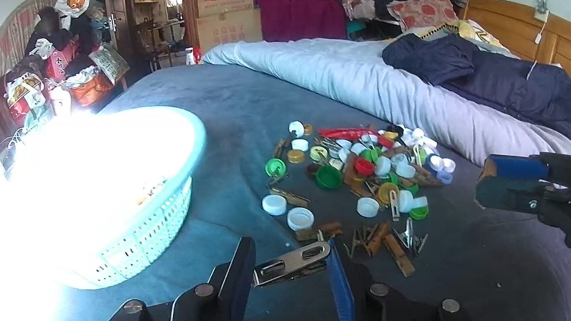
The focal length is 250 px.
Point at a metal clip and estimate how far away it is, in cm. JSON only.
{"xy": [303, 261], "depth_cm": 11.7}
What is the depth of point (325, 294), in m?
0.231
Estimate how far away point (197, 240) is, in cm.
28.4
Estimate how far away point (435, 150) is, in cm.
44.2
